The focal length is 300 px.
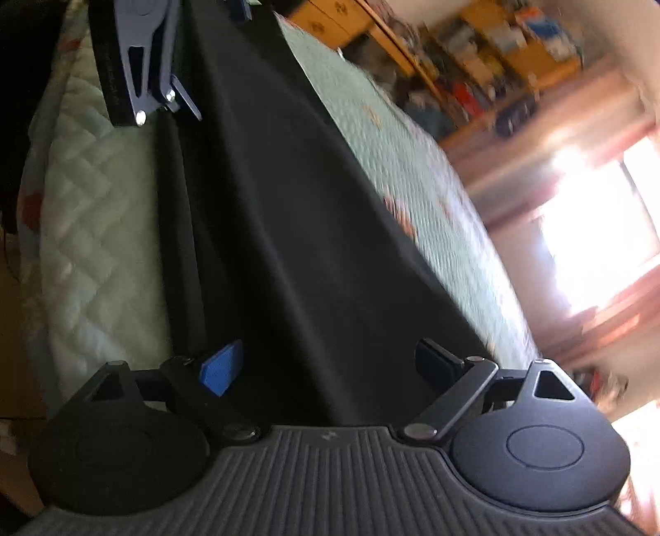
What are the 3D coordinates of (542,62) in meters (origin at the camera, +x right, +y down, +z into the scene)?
(1.615, -1.566, 1.508)

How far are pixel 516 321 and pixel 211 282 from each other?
4.342 ft

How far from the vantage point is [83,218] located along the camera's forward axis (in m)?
0.117

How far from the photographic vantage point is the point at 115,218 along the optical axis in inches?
5.27

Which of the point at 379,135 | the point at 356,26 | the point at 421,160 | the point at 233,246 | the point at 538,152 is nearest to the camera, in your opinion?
the point at 233,246

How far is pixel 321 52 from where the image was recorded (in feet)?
2.141

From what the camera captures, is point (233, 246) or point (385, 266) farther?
point (385, 266)

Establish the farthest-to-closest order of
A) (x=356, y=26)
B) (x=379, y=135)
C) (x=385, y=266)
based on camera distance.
(x=356, y=26), (x=379, y=135), (x=385, y=266)

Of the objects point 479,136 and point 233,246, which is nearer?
point 233,246

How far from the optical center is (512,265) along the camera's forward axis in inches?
86.65

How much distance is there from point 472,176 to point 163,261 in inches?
97.58

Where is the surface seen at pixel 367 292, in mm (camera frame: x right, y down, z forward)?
(32, 21, 262)

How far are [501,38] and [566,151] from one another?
1038 millimetres

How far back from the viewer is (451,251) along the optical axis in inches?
25.28

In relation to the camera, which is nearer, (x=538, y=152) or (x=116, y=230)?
(x=116, y=230)

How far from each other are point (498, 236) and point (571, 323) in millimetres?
972

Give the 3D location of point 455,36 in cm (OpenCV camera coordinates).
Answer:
(103.3, -191.0, 183.9)

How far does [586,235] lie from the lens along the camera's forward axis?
1845 mm

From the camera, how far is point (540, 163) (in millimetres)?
1912

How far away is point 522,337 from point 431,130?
5.638 feet

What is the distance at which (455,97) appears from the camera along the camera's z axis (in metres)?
1.974

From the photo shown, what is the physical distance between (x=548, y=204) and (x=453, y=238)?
193.2 cm

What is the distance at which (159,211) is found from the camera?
15.8 cm
